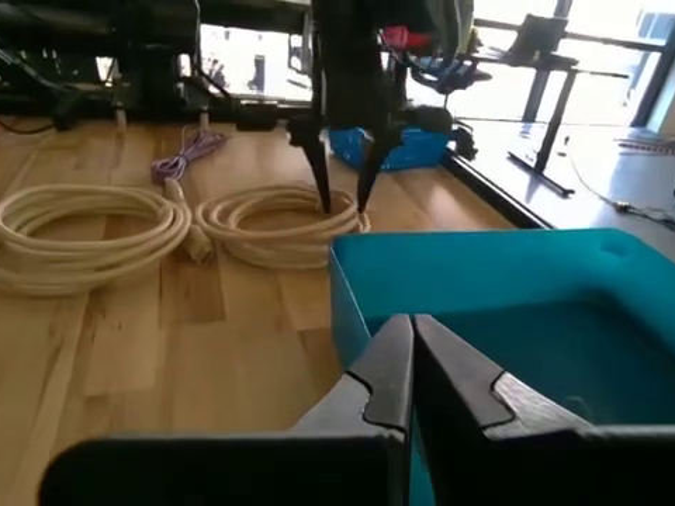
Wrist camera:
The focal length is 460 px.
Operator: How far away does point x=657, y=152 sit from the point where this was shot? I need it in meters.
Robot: roughly 3.879 m
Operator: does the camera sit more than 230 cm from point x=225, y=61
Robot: yes
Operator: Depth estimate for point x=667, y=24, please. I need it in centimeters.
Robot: roughly 381.5 cm
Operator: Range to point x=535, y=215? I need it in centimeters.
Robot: roughly 49.6 cm
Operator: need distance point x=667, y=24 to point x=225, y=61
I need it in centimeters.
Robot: roughly 382.7 cm
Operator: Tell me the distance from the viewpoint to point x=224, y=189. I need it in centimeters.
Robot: roughly 49.7 cm
